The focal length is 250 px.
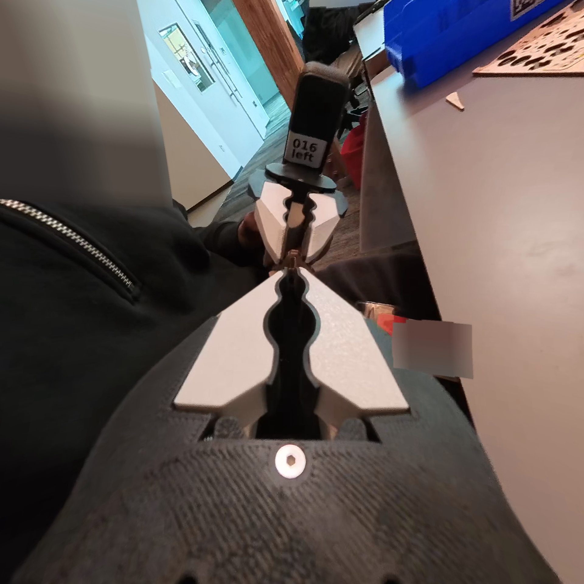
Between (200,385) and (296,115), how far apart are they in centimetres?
24.4

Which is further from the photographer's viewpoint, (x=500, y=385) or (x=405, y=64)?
(x=405, y=64)

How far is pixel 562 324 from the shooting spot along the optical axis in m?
0.12

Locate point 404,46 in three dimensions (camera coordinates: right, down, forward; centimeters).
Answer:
(16.0, -34.7, 34.7)

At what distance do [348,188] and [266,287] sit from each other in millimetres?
1875

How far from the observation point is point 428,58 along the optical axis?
35.5cm

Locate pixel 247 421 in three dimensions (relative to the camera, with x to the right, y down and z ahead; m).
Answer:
(-0.013, 0.037, 0.071)

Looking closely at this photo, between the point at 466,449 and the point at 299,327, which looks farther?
the point at 299,327

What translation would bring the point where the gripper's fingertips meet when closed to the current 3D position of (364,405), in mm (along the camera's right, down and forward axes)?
(19, 44, -88)

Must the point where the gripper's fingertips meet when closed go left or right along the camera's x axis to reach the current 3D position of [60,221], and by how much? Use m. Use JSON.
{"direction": "left", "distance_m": 0.156}

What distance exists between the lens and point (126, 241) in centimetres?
20.1

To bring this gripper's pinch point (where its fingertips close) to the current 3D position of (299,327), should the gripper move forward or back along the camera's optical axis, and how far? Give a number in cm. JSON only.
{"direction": "forward", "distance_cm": 8.1}

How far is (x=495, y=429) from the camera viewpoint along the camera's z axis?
0.370 feet

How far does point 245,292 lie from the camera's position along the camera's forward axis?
10.28 inches

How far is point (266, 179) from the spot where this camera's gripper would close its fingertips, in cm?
11.6

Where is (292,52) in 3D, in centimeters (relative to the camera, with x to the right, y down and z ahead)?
(0.4, -139.8, 143.0)

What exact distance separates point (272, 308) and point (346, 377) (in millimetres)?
41

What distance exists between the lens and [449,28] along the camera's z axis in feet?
1.08

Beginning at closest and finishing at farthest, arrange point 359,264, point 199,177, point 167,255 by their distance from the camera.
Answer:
point 167,255 → point 359,264 → point 199,177

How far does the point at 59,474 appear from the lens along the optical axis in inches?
4.51

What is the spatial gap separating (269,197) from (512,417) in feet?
0.64

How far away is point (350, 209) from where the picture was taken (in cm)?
162.0

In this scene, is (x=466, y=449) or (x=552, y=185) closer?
(x=466, y=449)

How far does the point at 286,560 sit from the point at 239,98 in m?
5.74

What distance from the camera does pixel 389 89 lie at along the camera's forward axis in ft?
1.55

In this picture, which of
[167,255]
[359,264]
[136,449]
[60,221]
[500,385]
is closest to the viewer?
[136,449]

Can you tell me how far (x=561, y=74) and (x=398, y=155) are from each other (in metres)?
0.14
